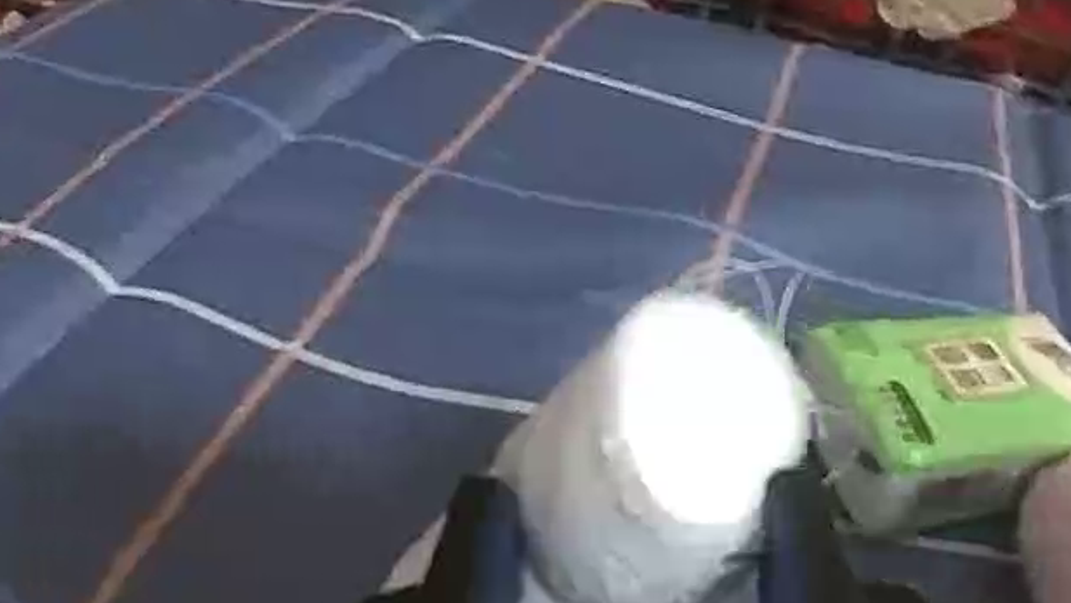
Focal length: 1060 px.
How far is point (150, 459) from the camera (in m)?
0.199
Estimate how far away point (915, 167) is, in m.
0.371
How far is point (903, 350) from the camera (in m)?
0.235
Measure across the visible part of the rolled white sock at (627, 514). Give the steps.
Physical span ≈ 2.9 cm
Edges: (526, 416), (710, 595)
Apparent span = √((710 − 526)² + (595 − 416)²) = 257 px
